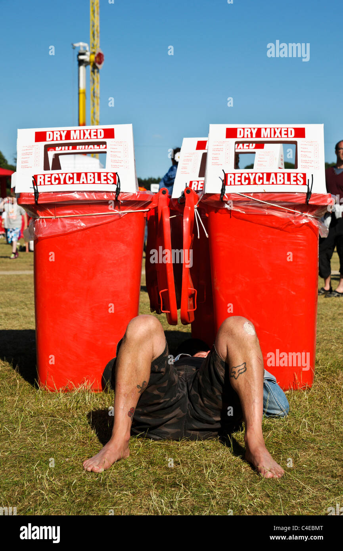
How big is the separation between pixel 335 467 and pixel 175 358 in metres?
1.03

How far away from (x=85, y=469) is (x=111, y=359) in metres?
1.07

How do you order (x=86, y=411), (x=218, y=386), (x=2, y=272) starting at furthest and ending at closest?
(x=2, y=272) → (x=86, y=411) → (x=218, y=386)

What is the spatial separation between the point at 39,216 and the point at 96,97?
135 feet

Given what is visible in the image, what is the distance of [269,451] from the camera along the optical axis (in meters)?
2.35

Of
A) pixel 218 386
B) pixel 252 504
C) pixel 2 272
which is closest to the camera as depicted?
pixel 252 504

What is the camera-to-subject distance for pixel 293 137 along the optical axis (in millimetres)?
3098

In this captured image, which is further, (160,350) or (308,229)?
(308,229)

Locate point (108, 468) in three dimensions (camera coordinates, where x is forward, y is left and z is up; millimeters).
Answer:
(2104, 266, -819)

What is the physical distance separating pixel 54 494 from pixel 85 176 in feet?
5.91

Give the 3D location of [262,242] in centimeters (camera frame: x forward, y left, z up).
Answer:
(303, -56, 21)

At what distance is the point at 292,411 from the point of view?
2791mm

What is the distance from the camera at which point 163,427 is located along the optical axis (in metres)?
2.35

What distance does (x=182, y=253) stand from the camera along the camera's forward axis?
3199 millimetres

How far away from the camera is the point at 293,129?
3102mm

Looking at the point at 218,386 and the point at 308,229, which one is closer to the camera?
the point at 218,386

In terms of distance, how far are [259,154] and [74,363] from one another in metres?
2.04

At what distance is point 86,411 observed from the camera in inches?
111

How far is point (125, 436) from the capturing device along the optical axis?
2.17 metres

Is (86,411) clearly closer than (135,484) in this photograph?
No

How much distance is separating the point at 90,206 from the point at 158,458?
1543mm

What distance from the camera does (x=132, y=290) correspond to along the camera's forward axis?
10.3 feet

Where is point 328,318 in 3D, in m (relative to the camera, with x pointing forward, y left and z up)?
(5.64, -1.78, -0.49)
